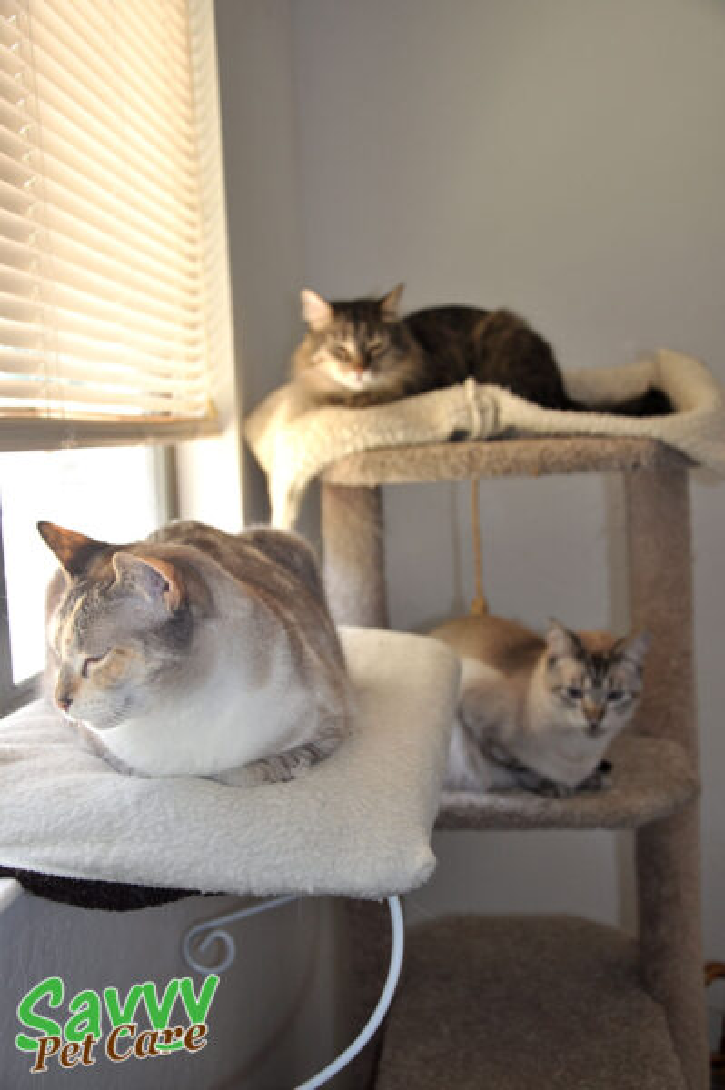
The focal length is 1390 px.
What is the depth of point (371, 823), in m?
1.070
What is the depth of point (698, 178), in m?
2.033
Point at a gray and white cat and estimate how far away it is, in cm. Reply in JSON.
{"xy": [198, 653], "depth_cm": 106.8}
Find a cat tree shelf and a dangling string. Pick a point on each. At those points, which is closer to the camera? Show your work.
Cat tree shelf: pixel (496, 458), depth ~ 157.2 cm
Dangling string: pixel (476, 554), depth ~ 183.8 cm
Compare the depths: 157.2 < 183.8
Closer to the camera: cat tree shelf
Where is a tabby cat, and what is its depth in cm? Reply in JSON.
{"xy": [427, 355], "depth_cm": 184.4}
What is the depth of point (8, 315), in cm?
116.7
